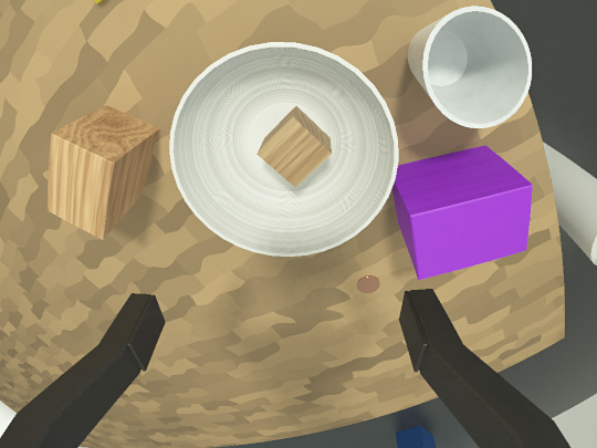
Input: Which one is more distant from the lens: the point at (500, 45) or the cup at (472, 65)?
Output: The farther one is the cup at (472, 65).
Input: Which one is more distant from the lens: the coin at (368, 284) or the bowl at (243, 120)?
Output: The farther one is the coin.
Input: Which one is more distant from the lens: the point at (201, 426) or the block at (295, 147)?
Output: The farther one is the point at (201, 426).
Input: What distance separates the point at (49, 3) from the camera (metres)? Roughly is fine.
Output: It's 0.20m away.
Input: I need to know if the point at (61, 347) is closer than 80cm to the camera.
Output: yes
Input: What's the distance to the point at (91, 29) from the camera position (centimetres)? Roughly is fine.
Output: Depth: 21cm.
